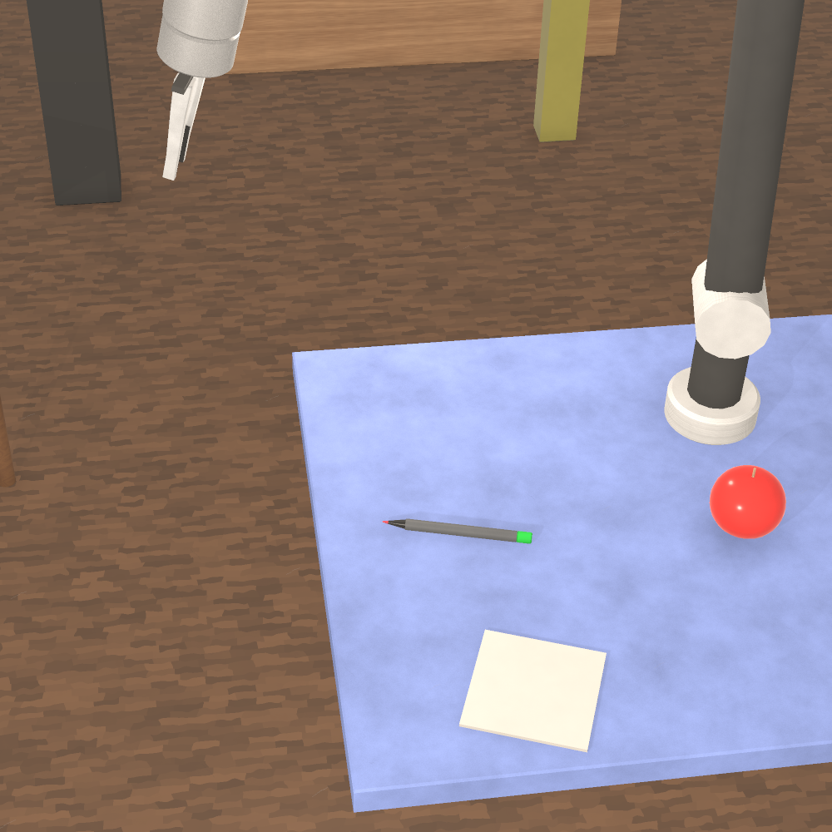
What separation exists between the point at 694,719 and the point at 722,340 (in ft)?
1.259

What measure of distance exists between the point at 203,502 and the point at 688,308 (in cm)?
95.3

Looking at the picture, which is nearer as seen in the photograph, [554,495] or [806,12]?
[554,495]

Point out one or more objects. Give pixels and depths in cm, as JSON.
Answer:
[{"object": "pen", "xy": [463, 530], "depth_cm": 154.8}]

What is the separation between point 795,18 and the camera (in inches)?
54.36

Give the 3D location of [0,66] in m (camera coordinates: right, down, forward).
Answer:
(-0.882, -0.742, 3.479)

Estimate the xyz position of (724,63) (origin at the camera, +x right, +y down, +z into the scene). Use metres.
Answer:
(0.670, -0.766, 3.565)

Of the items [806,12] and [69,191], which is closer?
[69,191]

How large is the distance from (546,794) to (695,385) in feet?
2.271

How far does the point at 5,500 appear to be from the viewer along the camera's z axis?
2.481m

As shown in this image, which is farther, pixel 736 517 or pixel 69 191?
pixel 69 191

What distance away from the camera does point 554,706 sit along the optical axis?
1.398m

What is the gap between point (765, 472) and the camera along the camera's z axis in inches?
60.66

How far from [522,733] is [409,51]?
2366 mm

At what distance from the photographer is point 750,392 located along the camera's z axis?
5.489 ft

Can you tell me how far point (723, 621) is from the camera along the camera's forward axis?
1.481 metres

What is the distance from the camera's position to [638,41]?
363.3cm

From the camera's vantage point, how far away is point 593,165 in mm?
3237
